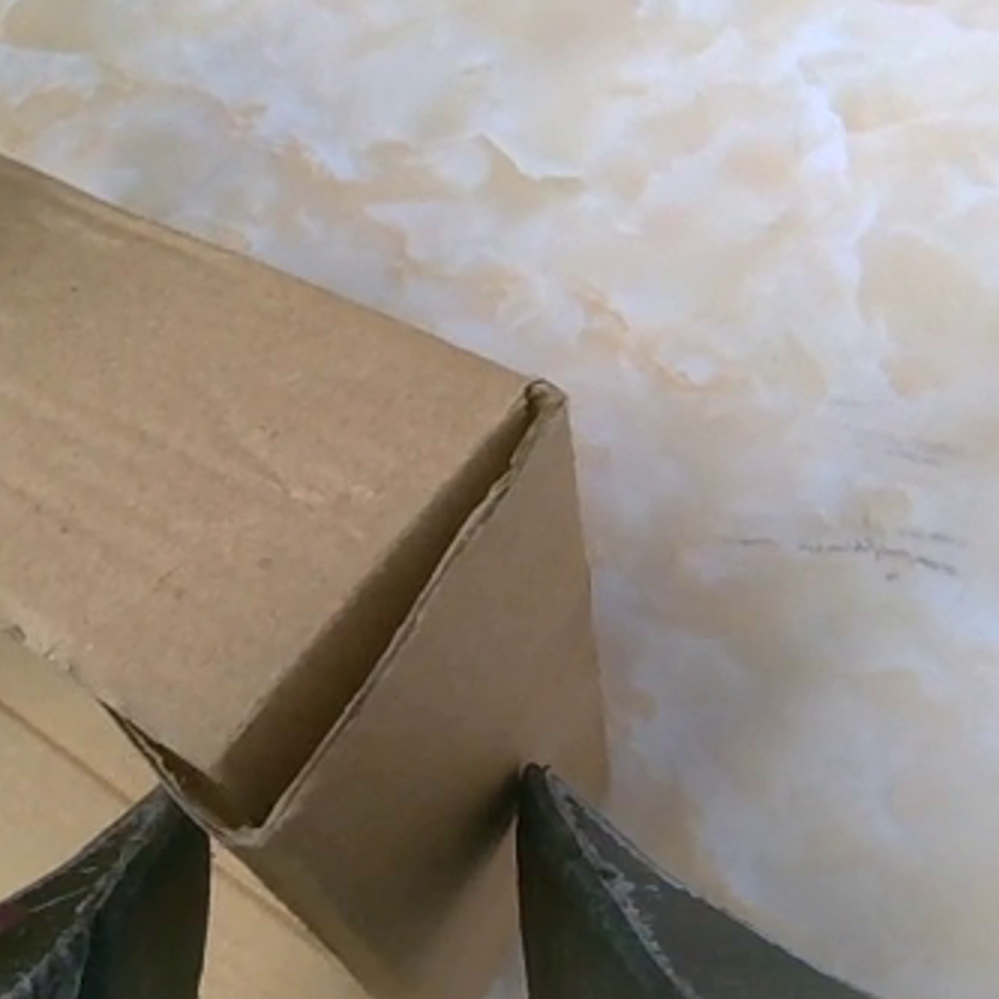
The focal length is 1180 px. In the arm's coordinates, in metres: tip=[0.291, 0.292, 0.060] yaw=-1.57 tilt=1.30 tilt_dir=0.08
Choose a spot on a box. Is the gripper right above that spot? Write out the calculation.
Box: pixel (145, 514)
Going straight down, the gripper lands at: (366, 805)
Offset right in the picture ≈ -0.006 m
Offset up in the picture ≈ 0.014 m
Picture right, in the arm's axes = (cos(yaw), sin(yaw)) = (cos(-1.57), sin(-1.57)) = (0.001, -1.000)
Picture up, in the arm's axes = (-sin(yaw), cos(yaw)) = (1.000, 0.001)
Move = offset right × picture right + offset up × picture up = -0.006 × (0.001, -1.000) + 0.014 × (1.000, 0.001) = (0.014, 0.006) m
Goal = tip + move = (0.291, 0.292) + (0.014, 0.006) = (0.305, 0.298) m
Distance to move = √(0.014² + 0.006²) = 0.015 m
Lined up (within 0.02 m)? 0.015 < 0.02, so yes
